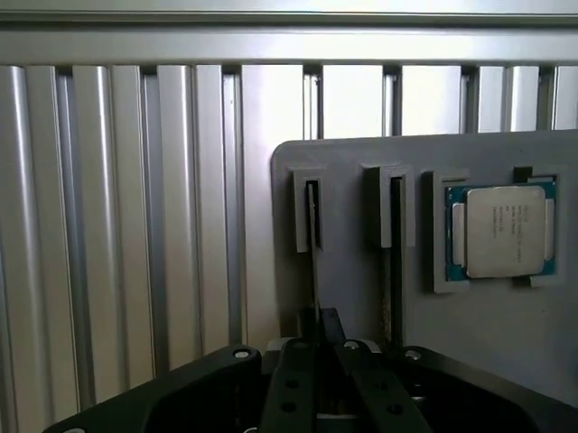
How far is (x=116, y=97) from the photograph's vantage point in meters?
0.171

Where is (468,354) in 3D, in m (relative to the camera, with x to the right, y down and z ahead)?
(0.093, 0.069, 0.183)

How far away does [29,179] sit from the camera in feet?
0.566

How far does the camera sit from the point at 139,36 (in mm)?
169

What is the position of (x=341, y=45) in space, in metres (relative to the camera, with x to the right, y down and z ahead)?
(0.026, -0.086, 0.174)

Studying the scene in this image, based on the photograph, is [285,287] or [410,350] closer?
[410,350]

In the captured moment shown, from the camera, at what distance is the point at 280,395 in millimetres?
81

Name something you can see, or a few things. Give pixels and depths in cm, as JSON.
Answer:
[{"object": "ram", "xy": [313, 271], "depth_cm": 15.5}, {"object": "processor", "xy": [505, 231], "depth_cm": 16.3}]

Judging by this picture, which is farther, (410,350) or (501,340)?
(501,340)

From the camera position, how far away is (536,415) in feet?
0.245

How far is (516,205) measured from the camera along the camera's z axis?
6.37 inches

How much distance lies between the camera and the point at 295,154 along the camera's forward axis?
0.563 ft

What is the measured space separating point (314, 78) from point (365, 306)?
11.7cm

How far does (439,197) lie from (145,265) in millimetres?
146

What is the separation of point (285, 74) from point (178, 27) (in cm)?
5.6

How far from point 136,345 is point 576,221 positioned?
233 millimetres

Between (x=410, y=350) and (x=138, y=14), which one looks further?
(x=138, y=14)

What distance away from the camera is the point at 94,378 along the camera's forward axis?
0.594ft
